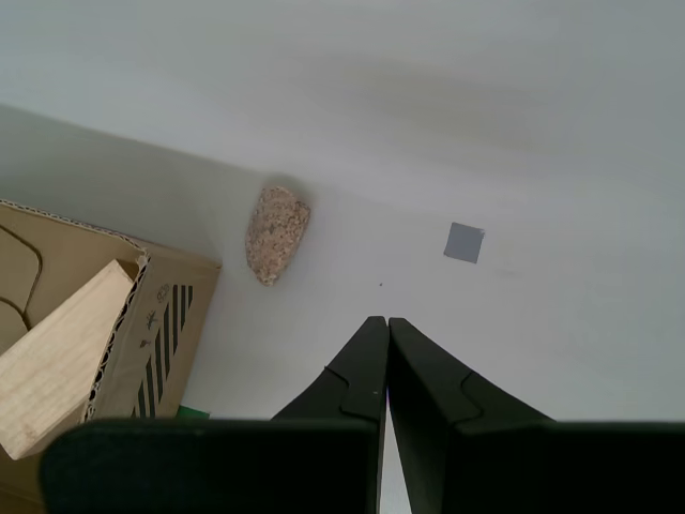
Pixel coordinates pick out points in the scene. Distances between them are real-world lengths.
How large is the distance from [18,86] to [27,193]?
91mm

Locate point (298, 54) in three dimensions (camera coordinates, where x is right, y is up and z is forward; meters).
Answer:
(-0.041, 0.163, 0.329)

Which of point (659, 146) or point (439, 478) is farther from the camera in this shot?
point (659, 146)

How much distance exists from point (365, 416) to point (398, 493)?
27.9cm

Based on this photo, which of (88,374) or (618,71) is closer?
(88,374)

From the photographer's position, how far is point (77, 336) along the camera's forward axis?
0.875ft

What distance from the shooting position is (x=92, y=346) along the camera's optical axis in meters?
0.266

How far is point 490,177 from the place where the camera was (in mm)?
311

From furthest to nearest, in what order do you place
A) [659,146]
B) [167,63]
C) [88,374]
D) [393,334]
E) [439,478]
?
1. [167,63]
2. [659,146]
3. [88,374]
4. [393,334]
5. [439,478]

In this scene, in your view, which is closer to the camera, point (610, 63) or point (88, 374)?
point (88, 374)

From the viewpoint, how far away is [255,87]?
0.328 m

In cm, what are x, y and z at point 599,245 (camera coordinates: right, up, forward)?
(18.2, 1.0, 30.2)

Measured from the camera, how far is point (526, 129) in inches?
12.33

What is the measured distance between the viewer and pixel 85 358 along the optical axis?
26.5cm

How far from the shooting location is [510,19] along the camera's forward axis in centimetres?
32.2

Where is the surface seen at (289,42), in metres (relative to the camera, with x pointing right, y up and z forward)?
(-0.048, 0.173, 0.330)

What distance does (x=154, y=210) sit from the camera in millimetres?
324

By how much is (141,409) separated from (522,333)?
252 millimetres

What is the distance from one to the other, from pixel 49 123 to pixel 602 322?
454 millimetres

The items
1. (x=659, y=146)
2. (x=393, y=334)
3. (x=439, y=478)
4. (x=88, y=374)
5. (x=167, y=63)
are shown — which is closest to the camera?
(x=439, y=478)

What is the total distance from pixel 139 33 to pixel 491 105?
0.290 metres

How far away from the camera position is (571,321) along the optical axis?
0.298 meters

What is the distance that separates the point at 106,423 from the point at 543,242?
12.43 inches
